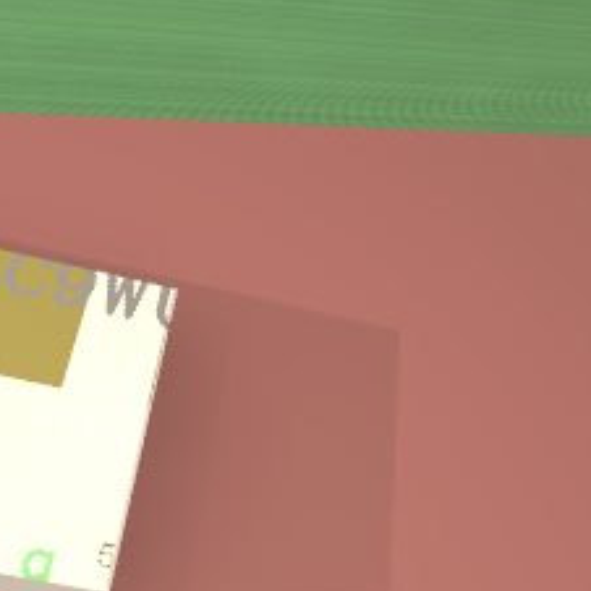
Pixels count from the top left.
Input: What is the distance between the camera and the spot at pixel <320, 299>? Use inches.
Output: 8.3 inches
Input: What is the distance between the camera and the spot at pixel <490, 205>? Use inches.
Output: 9.7 inches
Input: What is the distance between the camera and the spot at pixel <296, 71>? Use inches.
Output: 20.3 inches
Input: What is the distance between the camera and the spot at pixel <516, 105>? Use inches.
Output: 23.0 inches
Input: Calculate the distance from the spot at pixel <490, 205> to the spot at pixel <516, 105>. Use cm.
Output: 37.0 centimetres
